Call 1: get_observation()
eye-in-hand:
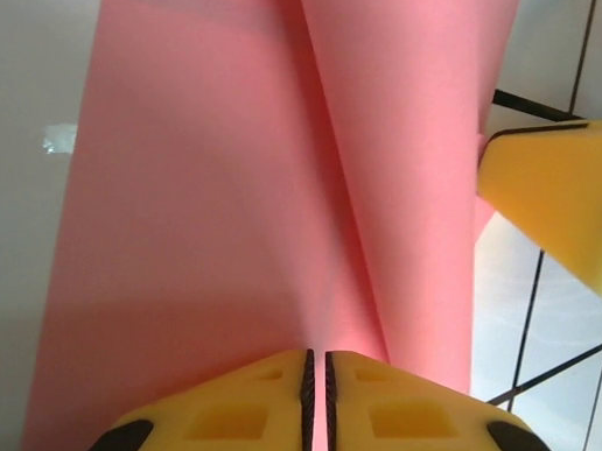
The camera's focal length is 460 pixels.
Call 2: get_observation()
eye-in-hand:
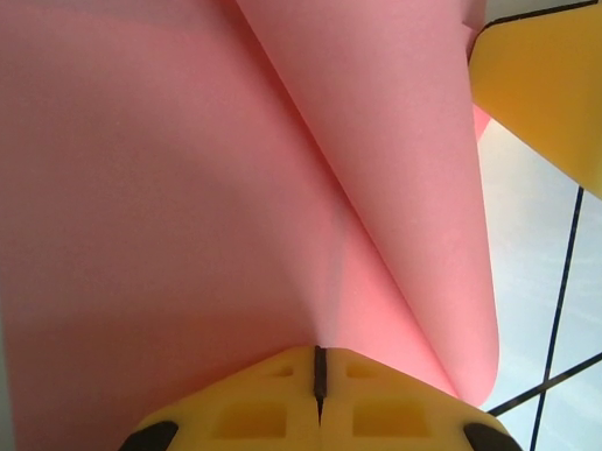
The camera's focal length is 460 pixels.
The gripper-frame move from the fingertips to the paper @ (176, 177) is 22 millimeters to the left, 45 millimeters up and 5 millimeters back.
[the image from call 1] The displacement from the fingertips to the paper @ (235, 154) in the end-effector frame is 15 millimeters to the left, 45 millimeters up and 5 millimeters forward.
